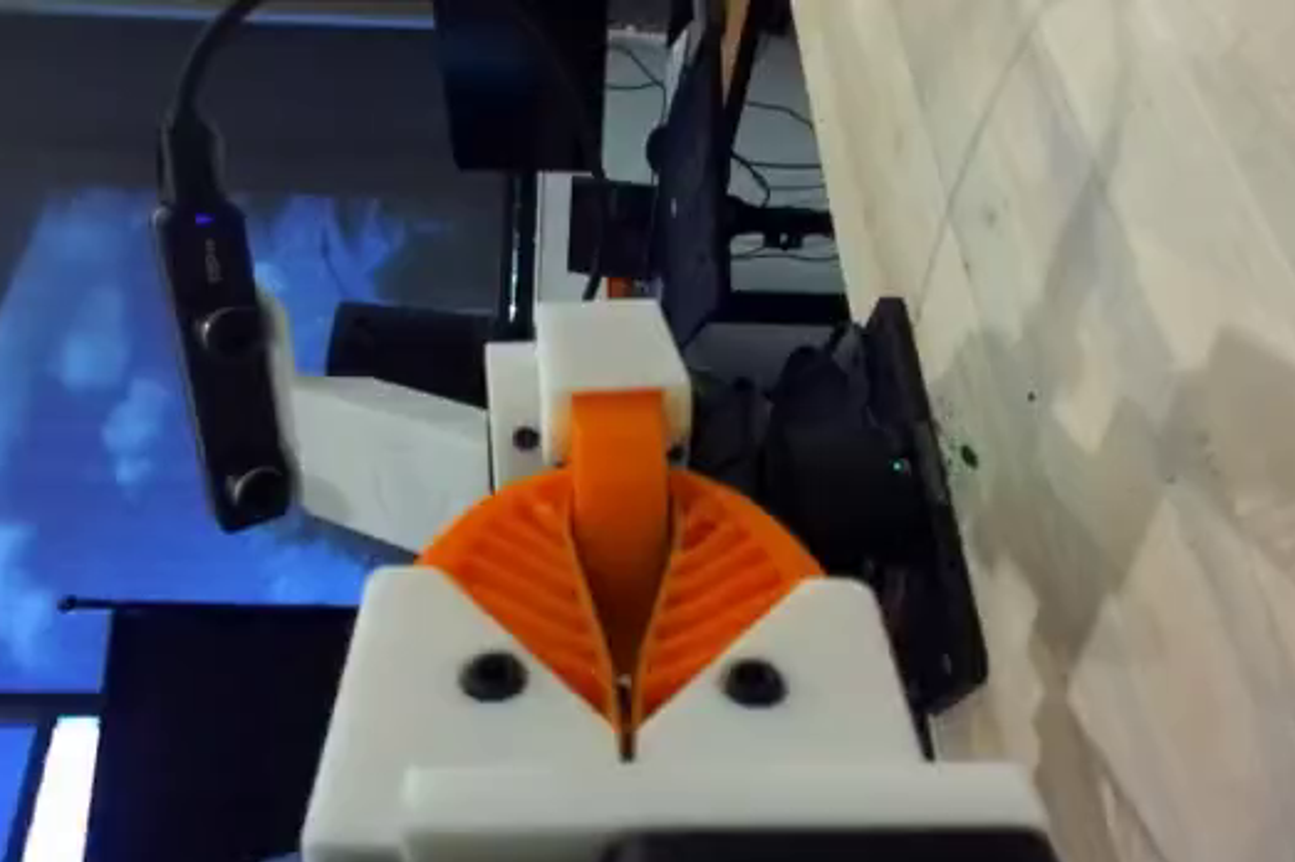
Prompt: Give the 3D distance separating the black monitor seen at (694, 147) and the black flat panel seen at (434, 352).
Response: approximately 0.720 metres

